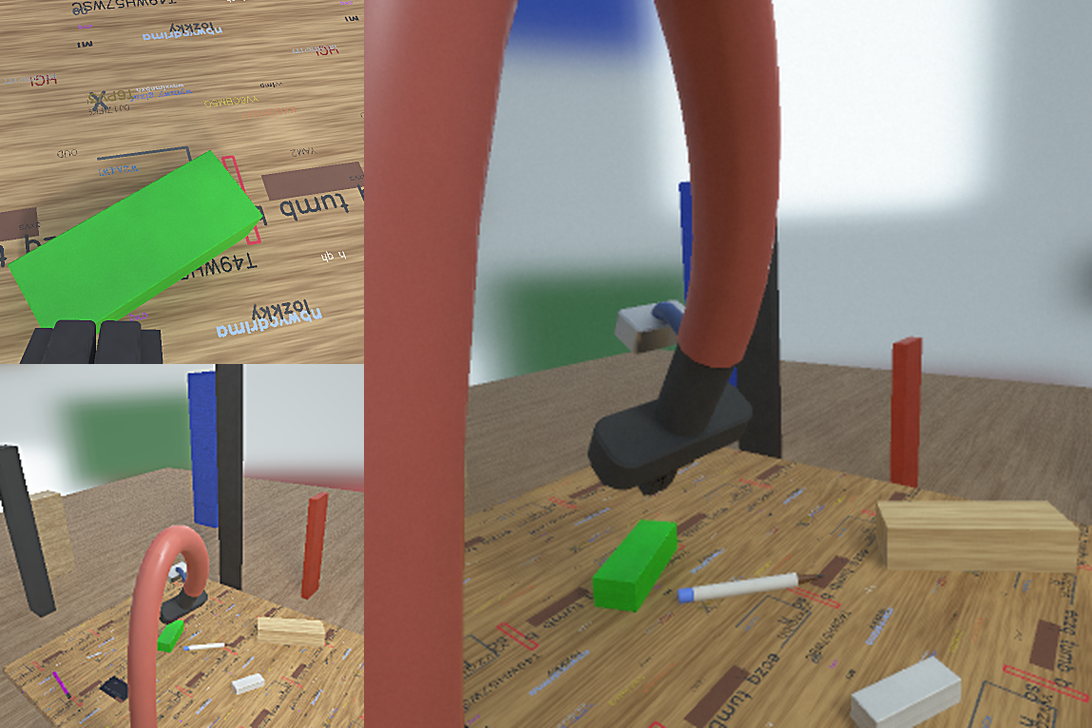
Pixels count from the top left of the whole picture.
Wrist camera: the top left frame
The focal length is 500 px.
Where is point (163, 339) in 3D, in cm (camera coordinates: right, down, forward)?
(-1.0, 7.6, 24.8)

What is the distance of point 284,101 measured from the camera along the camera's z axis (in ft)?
1.060

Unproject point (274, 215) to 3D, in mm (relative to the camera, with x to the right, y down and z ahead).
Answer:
(51, 19, 287)

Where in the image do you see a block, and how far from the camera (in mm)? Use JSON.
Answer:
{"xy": [136, 245], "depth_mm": 233}

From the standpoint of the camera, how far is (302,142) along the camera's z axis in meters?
0.311

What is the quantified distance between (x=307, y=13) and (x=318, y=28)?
0.014 m

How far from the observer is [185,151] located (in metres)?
0.296

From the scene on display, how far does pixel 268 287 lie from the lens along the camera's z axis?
26.8 cm

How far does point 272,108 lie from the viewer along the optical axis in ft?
1.047

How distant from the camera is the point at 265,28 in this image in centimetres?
34.9

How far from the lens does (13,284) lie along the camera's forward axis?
0.812 feet

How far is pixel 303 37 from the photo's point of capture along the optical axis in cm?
35.0
